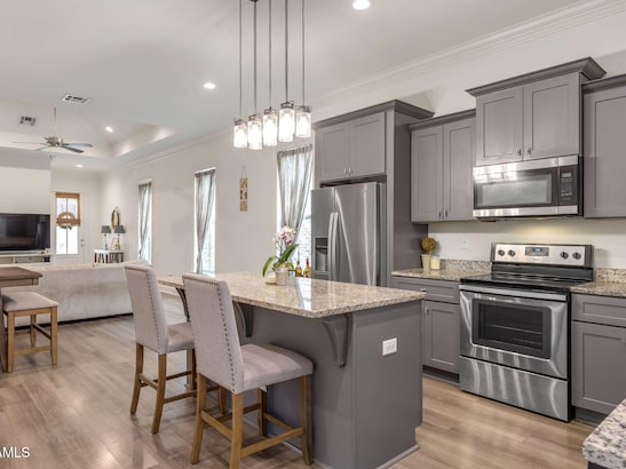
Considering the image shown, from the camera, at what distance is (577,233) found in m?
3.44

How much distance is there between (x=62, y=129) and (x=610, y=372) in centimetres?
947

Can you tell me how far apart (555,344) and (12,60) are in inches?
213

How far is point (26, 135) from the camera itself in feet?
26.7

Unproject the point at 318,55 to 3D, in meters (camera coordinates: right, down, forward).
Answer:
(0.05, -1.74, 4.15)

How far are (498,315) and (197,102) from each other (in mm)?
4339

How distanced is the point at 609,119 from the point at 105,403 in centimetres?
415

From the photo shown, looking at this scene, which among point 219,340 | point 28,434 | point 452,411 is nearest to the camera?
point 219,340

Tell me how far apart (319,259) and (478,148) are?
190 cm

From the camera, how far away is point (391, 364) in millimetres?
2398

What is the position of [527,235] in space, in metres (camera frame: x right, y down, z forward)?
(1.79, 0.00, 3.69)

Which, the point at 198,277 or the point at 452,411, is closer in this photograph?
the point at 198,277

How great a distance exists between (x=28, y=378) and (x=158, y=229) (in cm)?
536

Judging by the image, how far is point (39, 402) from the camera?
3157 millimetres

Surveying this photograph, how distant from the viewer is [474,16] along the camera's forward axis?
136 inches

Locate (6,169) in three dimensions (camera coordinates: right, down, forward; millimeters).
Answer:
(-6122, -1291, 8284)

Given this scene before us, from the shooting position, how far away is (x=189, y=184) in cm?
788

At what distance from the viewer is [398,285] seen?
3952 mm

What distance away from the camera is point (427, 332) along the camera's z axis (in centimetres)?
382

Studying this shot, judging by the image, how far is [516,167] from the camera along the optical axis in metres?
3.39

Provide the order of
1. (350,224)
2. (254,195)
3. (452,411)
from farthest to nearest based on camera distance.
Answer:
(254,195) → (350,224) → (452,411)

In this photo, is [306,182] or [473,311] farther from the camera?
[306,182]

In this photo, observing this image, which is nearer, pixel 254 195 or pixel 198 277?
pixel 198 277
